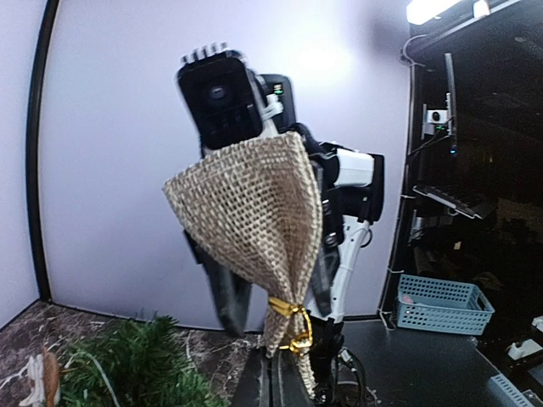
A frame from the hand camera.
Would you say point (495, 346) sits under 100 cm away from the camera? Yes
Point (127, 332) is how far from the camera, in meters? 0.239 m
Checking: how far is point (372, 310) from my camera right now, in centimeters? 76.5 cm
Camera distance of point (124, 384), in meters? 0.207 m
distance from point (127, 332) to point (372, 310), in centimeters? 71.0 cm
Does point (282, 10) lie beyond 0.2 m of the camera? Yes
